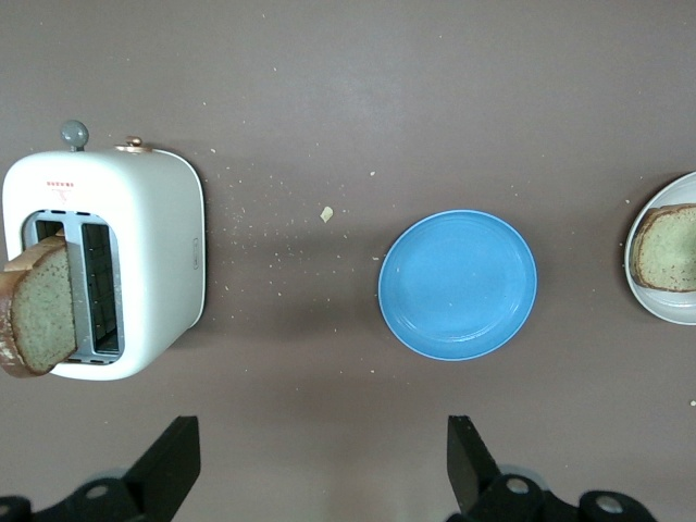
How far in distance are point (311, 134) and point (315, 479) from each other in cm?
49.6

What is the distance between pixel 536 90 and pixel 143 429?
0.699 metres

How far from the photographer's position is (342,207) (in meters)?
0.527

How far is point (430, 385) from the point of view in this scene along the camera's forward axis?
58.8cm

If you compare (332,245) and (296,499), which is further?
(296,499)

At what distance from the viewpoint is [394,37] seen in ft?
1.563

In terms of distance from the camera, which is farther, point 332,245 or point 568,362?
point 568,362

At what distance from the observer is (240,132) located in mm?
506

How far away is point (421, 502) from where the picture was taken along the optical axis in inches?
25.18

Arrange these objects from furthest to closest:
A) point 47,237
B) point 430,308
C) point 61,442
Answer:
point 61,442 → point 430,308 → point 47,237

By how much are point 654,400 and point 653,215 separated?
0.273 m

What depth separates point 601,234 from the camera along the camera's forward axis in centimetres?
52.9

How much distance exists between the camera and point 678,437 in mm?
602

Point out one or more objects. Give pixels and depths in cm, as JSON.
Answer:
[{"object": "toaster", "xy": [143, 273], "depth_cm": 39.2}, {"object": "slice", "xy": [39, 313], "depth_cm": 35.4}]

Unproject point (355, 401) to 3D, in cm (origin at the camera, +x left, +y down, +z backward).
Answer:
(-0.5, 19.3, -59.7)

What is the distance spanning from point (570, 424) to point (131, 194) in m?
0.630

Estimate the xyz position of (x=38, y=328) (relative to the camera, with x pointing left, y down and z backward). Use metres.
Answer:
(0.265, 0.053, -0.353)

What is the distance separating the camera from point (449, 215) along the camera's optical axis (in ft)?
1.683
